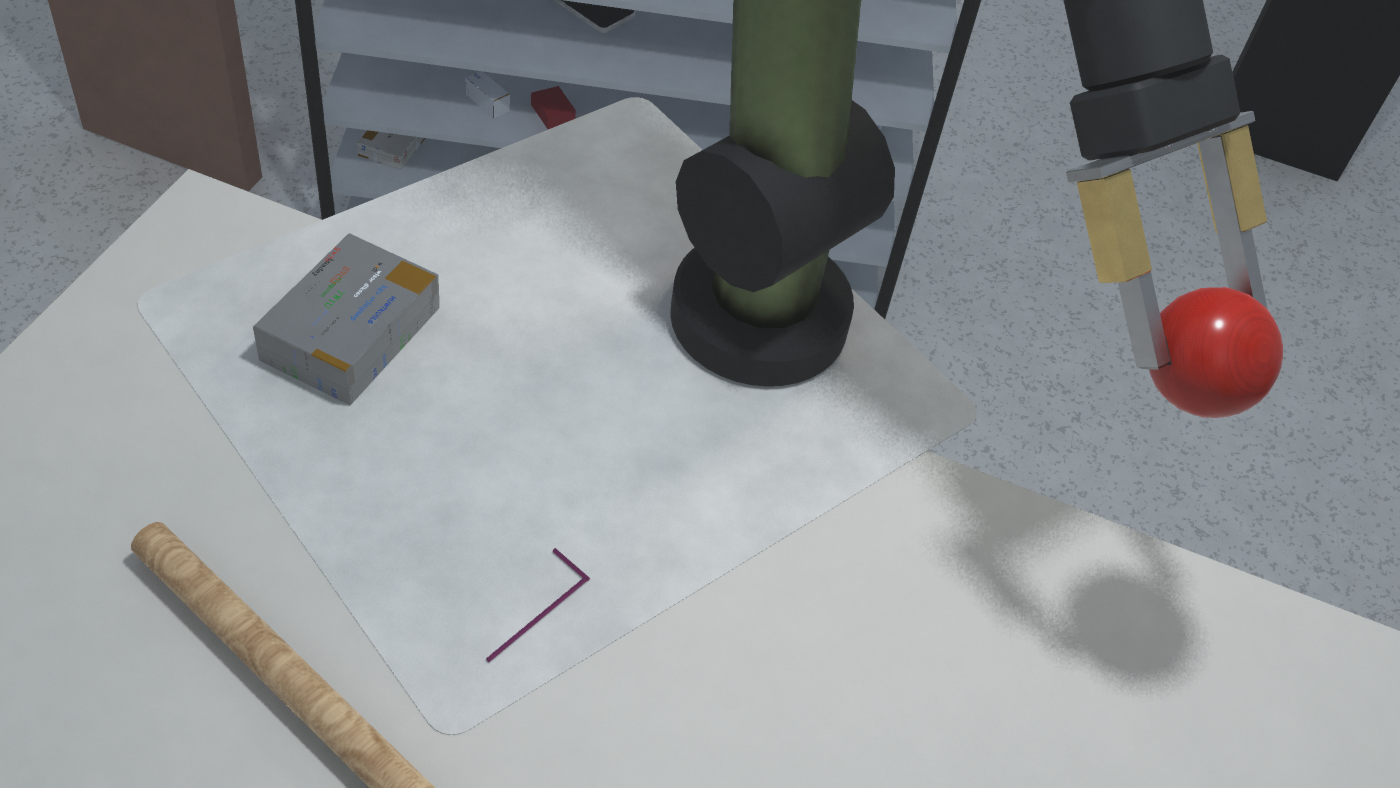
Question: How far back from the lens is the box near (347, 318) (m)? Just the number.
Answer: 1.000

Question: What is the distance between the box near (347, 318) and the hex key near (548, 608), measured point to point (m)? Just the number.
Answer: 0.254

Question: What is the depth value of the spot at (361, 139) (m)? Just the number.
Answer: 2.183

Question: If I'm looking through this camera, how far away is the hex key near (548, 608) (m)? Just the number.
Answer: 0.909

Question: Depth to the spot at (28, 257), please. (Unit: m) Just the number.
Answer: 2.185

Question: Is the spot at (1152, 362) more distant from the camera than 1m?
Answer: no

